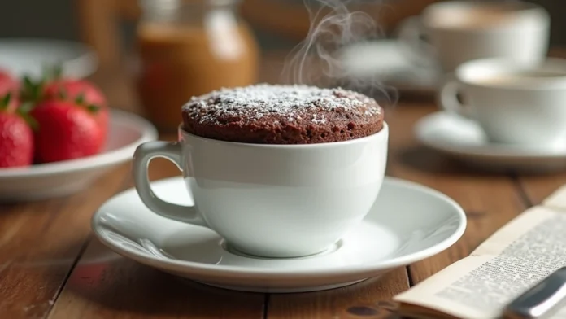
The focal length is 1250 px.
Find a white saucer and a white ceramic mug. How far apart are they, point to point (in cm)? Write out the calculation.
White saucer: pixel (339, 265), depth ~ 53.9 cm
White ceramic mug: pixel (270, 190), depth ~ 52.9 cm
Offset in the image plane ~ 4.4 cm
Depth offset = 53.9 - 52.9 = 1.0 cm
Distance = sqrt(offset in the image plane**2 + depth offset**2) = sqrt(4.4**2 + 1.0**2) = 4.5 cm
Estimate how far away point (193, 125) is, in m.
0.55
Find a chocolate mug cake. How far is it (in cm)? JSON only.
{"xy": [283, 115], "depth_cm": 52.9}
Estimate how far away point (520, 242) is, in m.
0.57
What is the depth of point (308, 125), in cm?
52.8
